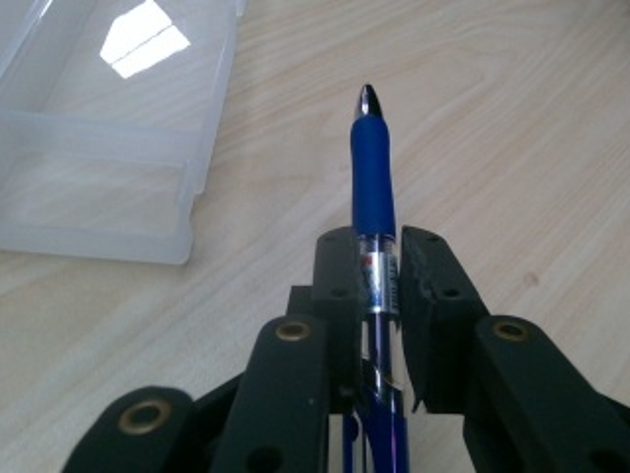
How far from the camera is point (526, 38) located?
23.5cm

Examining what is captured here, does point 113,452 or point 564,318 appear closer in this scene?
point 113,452

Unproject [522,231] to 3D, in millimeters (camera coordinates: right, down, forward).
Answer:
(85, -2, 170)

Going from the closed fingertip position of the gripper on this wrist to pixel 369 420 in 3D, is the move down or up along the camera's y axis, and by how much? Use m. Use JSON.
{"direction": "down", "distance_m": 0.028}

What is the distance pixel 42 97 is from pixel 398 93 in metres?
0.152

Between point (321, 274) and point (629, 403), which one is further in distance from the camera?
point (629, 403)

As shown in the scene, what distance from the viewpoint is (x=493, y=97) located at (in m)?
0.208

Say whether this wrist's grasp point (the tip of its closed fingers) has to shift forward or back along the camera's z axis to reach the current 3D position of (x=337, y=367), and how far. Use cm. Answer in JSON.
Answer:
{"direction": "back", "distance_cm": 3.4}

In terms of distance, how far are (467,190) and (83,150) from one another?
6.03 inches

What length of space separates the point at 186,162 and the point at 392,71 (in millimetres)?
110

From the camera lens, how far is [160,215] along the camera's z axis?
0.514 feet

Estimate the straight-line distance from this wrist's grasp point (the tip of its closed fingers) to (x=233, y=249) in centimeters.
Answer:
6.0

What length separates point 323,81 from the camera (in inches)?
7.84

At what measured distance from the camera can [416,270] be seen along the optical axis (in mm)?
87

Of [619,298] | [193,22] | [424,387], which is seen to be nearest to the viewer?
[424,387]

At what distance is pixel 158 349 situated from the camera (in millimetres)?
134

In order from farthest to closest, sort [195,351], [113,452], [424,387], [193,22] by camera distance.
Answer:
[193,22] > [195,351] > [424,387] > [113,452]

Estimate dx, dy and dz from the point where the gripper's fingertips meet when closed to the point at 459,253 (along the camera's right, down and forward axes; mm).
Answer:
(40, -1, 49)

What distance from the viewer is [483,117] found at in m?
0.200

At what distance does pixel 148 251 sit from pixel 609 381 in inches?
6.46

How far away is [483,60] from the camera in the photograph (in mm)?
221

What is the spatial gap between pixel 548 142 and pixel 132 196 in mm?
183

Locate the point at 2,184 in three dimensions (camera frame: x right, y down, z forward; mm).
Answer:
(-110, -18, 156)

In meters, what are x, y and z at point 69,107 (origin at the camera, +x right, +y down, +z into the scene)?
(-0.098, -0.052, 0.176)

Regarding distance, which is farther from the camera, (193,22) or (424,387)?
(193,22)

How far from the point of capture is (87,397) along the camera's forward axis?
12.6cm
